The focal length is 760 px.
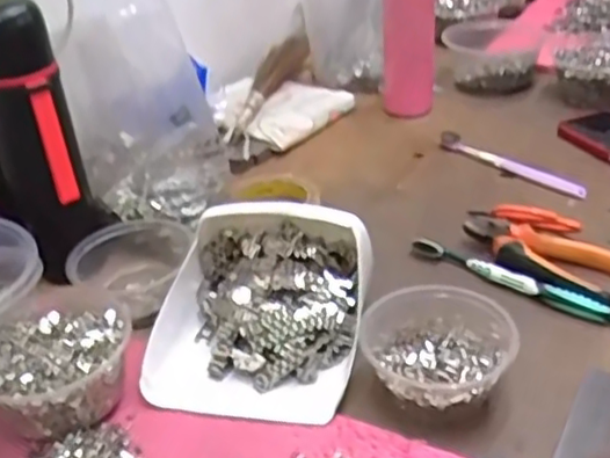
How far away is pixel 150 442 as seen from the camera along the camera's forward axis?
0.511 m

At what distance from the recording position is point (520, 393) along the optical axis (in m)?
0.528

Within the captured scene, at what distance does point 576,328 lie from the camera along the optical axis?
594 mm

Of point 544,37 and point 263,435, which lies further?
point 544,37

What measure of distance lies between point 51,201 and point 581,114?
62.4 centimetres

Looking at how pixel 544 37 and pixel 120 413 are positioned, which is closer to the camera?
pixel 120 413

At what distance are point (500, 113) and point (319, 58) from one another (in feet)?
0.861

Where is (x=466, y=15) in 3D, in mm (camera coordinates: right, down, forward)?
(240, -316, 1122)

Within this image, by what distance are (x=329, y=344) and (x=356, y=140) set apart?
0.374 metres

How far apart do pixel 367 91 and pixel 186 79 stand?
1.321 ft

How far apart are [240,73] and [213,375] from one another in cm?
63.5

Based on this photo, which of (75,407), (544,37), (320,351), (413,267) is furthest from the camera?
(544,37)

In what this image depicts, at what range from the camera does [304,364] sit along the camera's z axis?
55.2 cm

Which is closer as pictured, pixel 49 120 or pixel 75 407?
pixel 75 407

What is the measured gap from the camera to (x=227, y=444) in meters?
0.508

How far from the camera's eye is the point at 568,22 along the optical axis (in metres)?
1.201

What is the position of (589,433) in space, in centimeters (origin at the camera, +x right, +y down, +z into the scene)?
(18.4, 13.2, 49.0)

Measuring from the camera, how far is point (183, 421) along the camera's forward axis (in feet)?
1.727

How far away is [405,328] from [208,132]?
0.283 m

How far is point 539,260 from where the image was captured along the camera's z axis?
2.099ft

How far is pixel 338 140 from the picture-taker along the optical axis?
87.4 centimetres

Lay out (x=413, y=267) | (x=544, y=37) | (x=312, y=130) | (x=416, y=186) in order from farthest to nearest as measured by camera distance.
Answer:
(x=544, y=37), (x=312, y=130), (x=416, y=186), (x=413, y=267)

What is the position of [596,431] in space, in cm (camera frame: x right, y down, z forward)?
(18.8, 13.1, 49.0)
